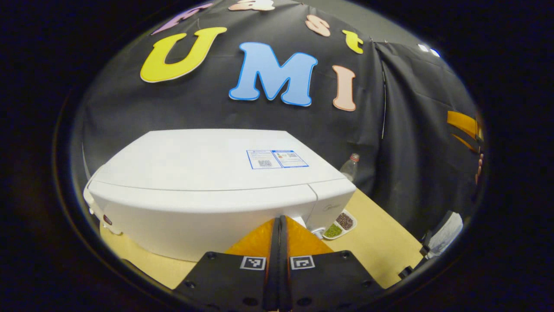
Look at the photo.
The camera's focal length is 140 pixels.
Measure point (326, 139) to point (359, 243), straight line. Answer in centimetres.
56.9
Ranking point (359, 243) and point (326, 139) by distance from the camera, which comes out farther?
point (326, 139)
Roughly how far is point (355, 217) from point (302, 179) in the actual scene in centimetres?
45.7
